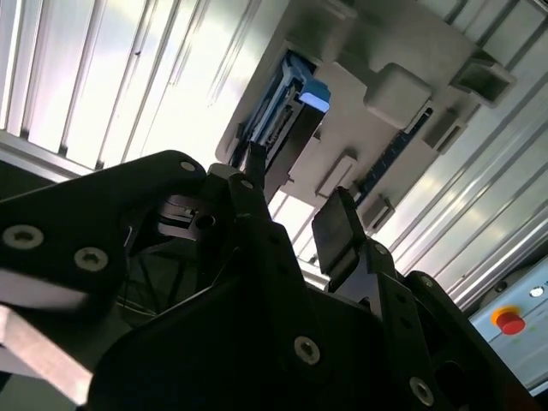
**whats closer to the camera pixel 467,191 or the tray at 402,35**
The tray at 402,35.

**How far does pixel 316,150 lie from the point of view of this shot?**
35.5 cm.

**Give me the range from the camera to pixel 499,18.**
30.4 cm.

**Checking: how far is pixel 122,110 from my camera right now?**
34.5 cm.

